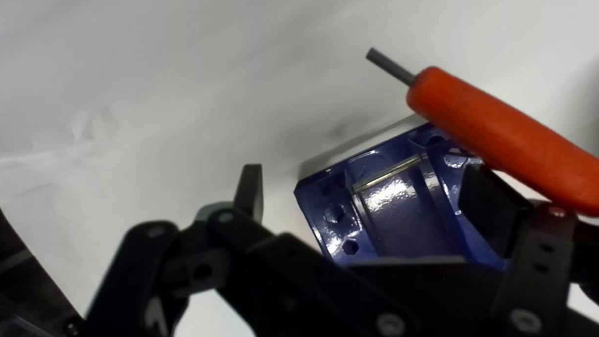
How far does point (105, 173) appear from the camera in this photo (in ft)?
0.960

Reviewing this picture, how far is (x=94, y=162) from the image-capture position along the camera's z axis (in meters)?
0.293

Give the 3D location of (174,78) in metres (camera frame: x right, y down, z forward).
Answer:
(-0.095, -0.068, 0.276)

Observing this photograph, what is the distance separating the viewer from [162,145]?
11.14 inches

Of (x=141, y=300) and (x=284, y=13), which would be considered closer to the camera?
(x=141, y=300)

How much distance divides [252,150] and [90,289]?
18.3 centimetres

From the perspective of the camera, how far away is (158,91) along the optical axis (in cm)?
27.9

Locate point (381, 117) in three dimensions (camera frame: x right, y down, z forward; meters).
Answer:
(0.058, -0.036, 0.257)

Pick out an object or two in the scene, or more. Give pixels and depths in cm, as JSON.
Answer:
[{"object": "orange-handled hex key", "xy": [514, 142], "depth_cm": 12.2}]

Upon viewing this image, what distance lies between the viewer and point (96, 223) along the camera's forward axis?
0.299 meters

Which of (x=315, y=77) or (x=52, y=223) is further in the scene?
(x=52, y=223)

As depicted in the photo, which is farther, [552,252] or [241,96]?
[241,96]

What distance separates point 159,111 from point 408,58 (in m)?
0.189

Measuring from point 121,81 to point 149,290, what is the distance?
244 millimetres

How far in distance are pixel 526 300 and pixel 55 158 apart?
1.095ft

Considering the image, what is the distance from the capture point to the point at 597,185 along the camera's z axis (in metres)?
0.113

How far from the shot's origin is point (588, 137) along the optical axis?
0.241 metres

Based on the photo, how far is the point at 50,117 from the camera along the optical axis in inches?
11.58
